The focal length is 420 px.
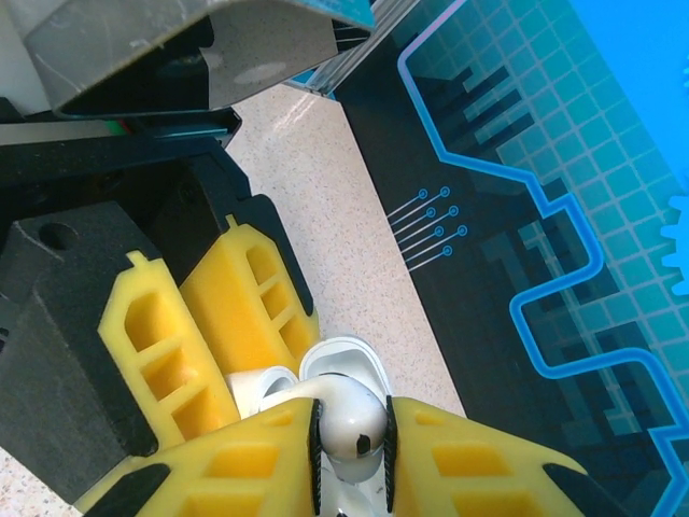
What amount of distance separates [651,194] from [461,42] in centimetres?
36.9

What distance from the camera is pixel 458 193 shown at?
27.44 inches

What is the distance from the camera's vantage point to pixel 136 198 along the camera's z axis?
105 mm

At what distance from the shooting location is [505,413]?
0.659 metres

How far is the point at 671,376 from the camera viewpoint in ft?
1.693

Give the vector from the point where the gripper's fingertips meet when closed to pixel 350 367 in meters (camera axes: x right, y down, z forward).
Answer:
(0.000, -0.007, 0.019)

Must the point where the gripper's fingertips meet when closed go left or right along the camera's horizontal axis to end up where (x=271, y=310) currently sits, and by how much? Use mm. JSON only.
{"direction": "left", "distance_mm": 23}

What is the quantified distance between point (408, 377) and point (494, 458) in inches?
23.68

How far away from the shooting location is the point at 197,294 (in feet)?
0.387

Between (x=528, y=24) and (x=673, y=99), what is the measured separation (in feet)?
0.738

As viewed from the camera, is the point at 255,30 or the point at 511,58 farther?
the point at 511,58

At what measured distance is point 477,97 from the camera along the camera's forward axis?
666 mm

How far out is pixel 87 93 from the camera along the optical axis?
5.9cm

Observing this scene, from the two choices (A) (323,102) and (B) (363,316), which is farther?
(A) (323,102)

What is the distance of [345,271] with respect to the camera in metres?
0.649

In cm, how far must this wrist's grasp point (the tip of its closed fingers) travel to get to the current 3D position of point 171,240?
6.9

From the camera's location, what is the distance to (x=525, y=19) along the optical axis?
61.0 cm

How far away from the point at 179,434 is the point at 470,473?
5.6 cm

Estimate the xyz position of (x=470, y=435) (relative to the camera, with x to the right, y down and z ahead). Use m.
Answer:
(0.021, 0.029, 0.071)

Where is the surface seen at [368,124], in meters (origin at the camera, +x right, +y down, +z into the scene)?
(0.044, -0.267, 0.814)

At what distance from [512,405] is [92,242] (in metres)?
0.686

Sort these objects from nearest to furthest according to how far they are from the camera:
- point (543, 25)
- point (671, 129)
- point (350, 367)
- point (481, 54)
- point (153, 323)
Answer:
point (153, 323)
point (350, 367)
point (671, 129)
point (543, 25)
point (481, 54)

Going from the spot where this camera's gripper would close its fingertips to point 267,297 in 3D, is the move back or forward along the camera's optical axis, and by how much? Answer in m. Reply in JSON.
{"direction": "forward", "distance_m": 0.027}

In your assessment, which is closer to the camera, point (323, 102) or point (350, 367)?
point (350, 367)

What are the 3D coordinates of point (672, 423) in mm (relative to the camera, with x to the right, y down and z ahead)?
(404, 200, 517)

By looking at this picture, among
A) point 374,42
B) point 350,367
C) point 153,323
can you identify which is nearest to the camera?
point 153,323

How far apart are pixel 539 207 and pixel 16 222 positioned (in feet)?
2.100
